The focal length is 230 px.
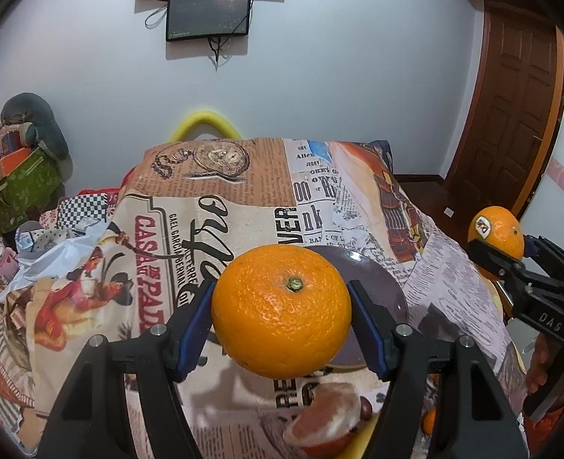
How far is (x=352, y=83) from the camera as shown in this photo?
112.7cm

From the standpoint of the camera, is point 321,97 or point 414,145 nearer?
point 321,97

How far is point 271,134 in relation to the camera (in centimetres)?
124.6

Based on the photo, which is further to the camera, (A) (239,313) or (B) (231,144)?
(B) (231,144)

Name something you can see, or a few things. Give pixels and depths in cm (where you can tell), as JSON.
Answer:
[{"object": "newspaper-print cloth", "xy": [244, 184], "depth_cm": 45.0}, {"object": "dark purple plate", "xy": [379, 286], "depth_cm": 30.1}, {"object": "yellow fruit", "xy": [354, 451]}]

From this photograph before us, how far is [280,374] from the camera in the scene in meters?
0.079

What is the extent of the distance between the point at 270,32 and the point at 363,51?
1.834ft

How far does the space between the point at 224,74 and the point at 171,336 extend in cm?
122.2

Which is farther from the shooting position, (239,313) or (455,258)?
(455,258)

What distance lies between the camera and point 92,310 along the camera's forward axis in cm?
19.2

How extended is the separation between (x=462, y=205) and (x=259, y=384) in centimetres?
223.3

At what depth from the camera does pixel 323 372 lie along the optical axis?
0.707ft

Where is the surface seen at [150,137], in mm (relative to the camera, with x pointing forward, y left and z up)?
(1041, 715, 493)

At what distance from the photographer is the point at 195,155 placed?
45.4cm

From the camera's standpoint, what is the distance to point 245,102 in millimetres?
1080

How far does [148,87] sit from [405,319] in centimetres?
132.3

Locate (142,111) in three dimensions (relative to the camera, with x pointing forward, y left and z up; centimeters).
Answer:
(93.1, 73.2, 60.8)

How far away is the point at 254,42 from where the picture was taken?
86.5 centimetres
